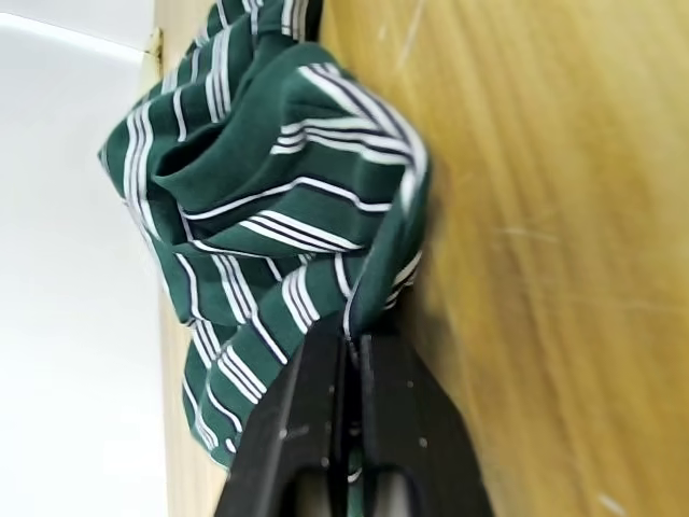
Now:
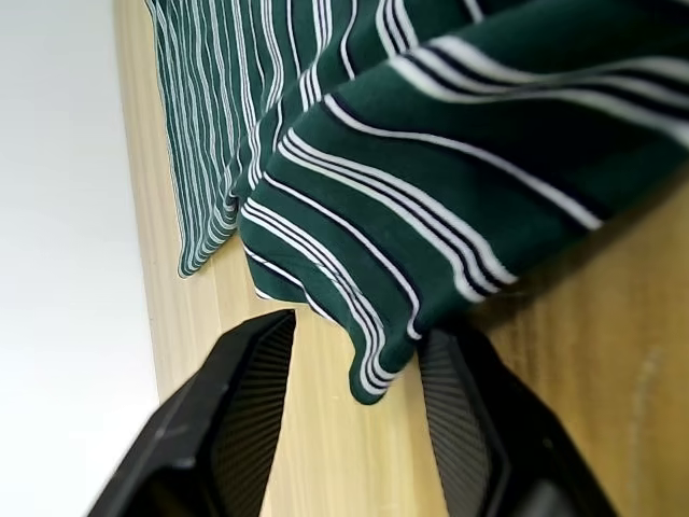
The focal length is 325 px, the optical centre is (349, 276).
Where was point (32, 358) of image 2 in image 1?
[72, 500]
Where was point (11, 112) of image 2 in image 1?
[81, 255]
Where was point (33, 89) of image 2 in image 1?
[103, 234]
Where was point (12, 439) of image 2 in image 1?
out of view
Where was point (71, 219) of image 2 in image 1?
[125, 349]
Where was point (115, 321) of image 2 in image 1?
[155, 454]
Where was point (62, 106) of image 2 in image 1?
[128, 246]
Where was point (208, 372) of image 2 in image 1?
on the gripper
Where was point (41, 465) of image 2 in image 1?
out of view
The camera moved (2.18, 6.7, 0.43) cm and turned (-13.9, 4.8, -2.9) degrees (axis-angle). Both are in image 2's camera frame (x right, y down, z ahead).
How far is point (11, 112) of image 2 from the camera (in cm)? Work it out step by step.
Match in image 1: (81, 255)
Lens distortion: too large to triangulate
Depth by eye: about 50.7 cm
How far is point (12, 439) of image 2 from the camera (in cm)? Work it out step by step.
Match in image 1: out of view, so can't triangulate
Depth by eye: about 48.1 cm
